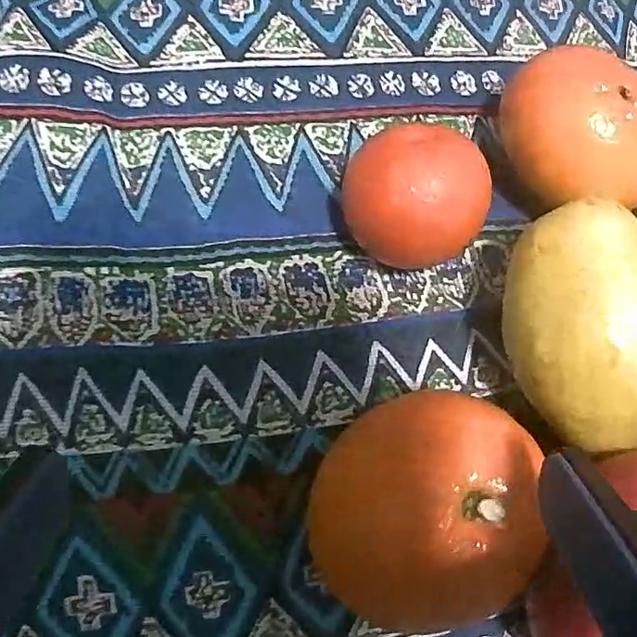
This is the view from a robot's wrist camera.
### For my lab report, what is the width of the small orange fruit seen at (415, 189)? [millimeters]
45 mm

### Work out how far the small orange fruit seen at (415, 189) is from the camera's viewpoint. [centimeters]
15.6 cm

